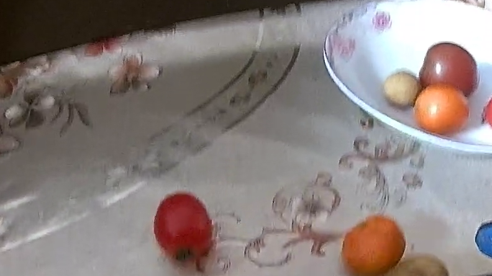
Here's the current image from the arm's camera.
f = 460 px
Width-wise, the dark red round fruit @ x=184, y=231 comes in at 2.9 cm.
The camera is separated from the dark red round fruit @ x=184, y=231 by 22.2 cm.
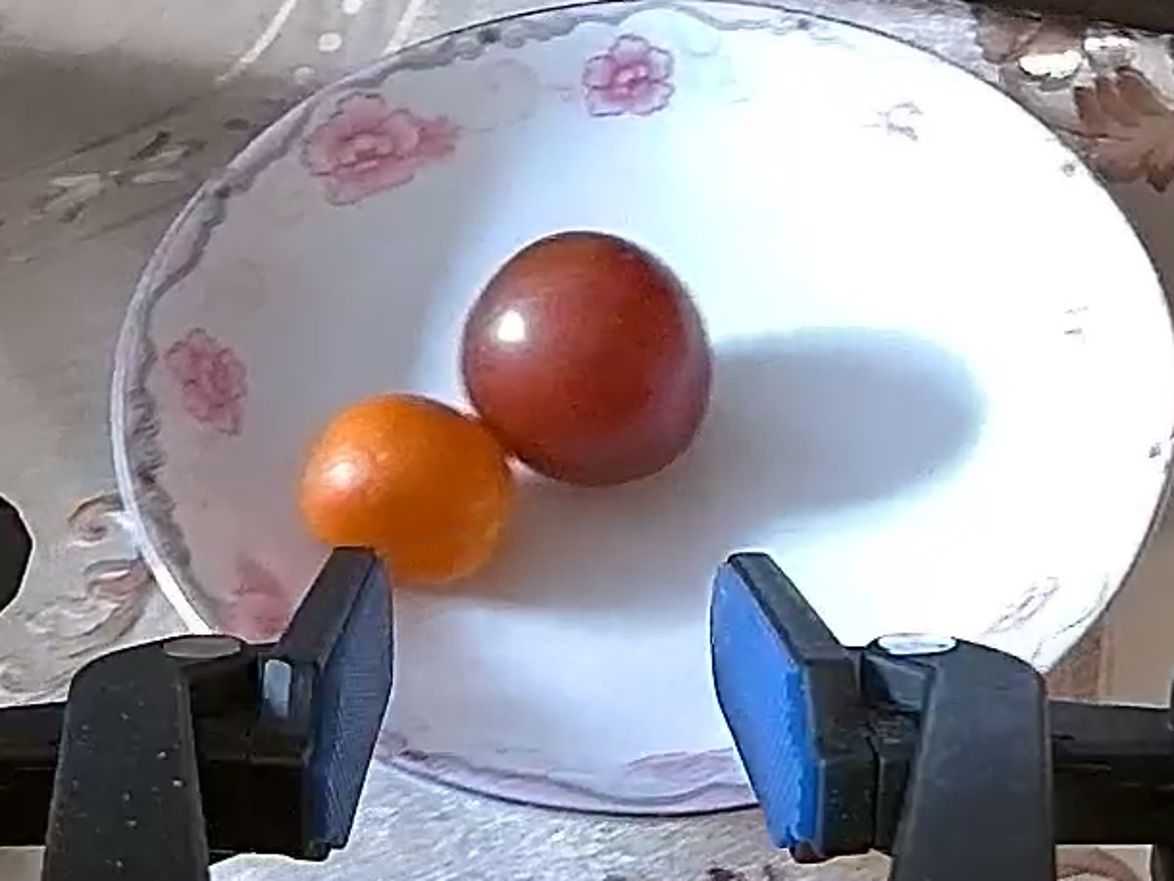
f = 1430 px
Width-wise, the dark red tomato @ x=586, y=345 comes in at 3.9 cm.
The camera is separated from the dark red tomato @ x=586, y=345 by 23.1 cm.
